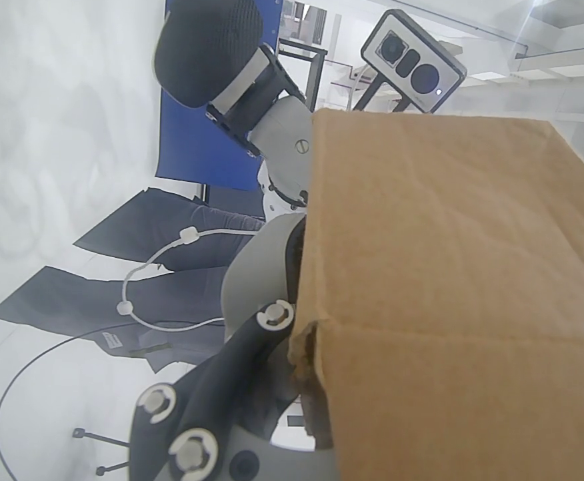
### I want to know how far pixel (61, 180) is from pixel (233, 168). Answer in millimetres.
393

### Of pixel (281, 128) and pixel (549, 96), which is a longer way from the camera?
pixel (549, 96)

### From the camera, how far is pixel (207, 412) (millimetres)?
65

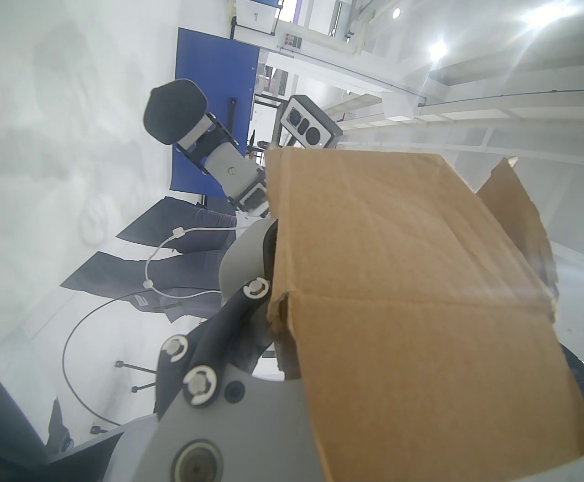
### I want to know how far pixel (404, 49) is from pixel (493, 38). Answer in millimetres.
1763

### Of pixel (325, 49) and pixel (282, 7), which is a longer way from the camera?
pixel (325, 49)

### From the camera, how far is pixel (493, 38) (millimetres)?
3293

